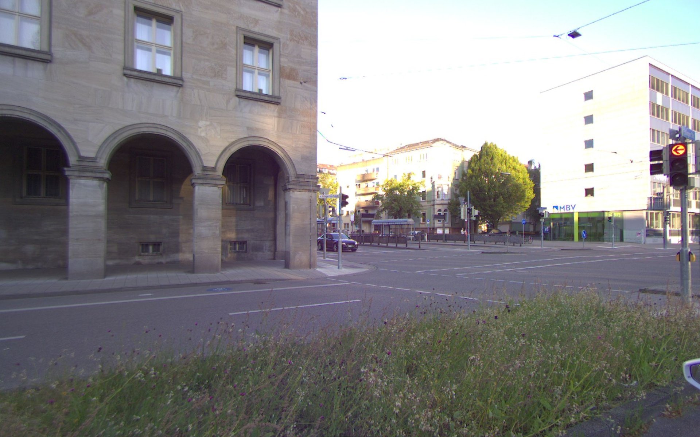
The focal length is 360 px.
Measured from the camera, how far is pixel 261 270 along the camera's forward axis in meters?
13.5

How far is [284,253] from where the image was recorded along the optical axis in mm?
15029

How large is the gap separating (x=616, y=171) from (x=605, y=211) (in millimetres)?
6049

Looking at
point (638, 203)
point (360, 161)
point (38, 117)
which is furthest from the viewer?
point (360, 161)

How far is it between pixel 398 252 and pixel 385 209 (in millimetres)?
47658

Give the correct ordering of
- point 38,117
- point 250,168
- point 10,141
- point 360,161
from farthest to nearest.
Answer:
point 360,161 → point 250,168 → point 10,141 → point 38,117

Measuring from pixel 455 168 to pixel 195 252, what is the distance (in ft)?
196

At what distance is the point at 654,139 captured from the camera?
47144mm

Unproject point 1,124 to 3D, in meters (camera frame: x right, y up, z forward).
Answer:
(-12.63, 3.35, 12.92)

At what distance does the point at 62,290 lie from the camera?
9669mm

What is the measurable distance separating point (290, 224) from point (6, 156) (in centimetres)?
1039

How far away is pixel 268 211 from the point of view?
58.5 ft

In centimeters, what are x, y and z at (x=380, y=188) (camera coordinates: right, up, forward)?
(487, 568, 6381)

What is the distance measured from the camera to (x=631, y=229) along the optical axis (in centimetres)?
4603

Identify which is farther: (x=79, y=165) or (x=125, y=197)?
(x=125, y=197)

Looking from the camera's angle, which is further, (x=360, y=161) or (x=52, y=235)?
(x=360, y=161)

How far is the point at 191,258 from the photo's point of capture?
13.2m

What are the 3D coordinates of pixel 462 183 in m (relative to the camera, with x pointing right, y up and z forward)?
(17.50, 5.79, 57.23)

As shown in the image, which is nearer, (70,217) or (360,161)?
(70,217)

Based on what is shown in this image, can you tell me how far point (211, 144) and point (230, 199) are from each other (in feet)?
14.3

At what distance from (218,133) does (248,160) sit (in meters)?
3.93

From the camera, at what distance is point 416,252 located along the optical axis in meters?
24.4

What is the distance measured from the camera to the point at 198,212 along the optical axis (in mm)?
13020
